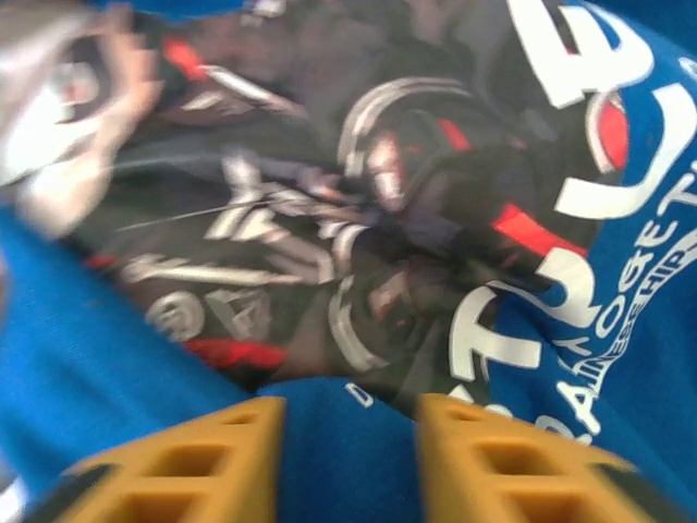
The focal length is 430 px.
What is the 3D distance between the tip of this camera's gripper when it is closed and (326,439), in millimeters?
11

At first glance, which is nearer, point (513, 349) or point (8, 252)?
point (8, 252)

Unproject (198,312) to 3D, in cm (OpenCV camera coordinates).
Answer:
(-3.3, 1.1, 9.4)

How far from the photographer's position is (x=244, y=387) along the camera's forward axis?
3.81 inches

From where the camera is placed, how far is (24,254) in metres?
0.088

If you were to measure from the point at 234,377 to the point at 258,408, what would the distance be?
0.016 m

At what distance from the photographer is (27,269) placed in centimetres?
8.8

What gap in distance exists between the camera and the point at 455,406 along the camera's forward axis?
84mm

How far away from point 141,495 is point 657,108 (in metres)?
0.114

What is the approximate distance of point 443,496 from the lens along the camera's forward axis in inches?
2.99

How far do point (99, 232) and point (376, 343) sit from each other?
0.067 meters

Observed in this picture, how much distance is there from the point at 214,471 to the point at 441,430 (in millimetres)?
40

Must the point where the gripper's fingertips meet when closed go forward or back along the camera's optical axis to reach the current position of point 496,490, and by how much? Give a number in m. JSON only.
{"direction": "back", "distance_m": 0.036}

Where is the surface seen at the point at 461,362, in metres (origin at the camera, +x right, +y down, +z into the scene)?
(0.028, 0.026, 0.109)

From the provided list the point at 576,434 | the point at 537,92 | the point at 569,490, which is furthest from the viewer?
the point at 576,434

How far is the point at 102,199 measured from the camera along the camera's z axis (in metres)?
0.090

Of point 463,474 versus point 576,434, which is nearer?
point 463,474

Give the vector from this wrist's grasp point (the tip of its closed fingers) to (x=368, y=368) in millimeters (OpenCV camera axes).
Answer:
(4, -8, 12)

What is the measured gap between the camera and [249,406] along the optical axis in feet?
0.275

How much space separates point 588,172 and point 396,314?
0.170 ft

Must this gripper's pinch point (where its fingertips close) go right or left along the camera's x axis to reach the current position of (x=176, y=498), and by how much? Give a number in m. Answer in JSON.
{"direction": "left", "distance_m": 0.024}

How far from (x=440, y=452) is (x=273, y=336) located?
4.3cm

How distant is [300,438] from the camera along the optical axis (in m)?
0.098

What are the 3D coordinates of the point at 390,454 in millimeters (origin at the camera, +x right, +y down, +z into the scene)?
(10, 46, 101)

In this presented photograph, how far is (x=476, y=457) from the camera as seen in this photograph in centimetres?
6.7

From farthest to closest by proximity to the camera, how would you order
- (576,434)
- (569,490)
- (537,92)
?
(576,434) → (537,92) → (569,490)

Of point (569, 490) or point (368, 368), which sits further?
point (368, 368)
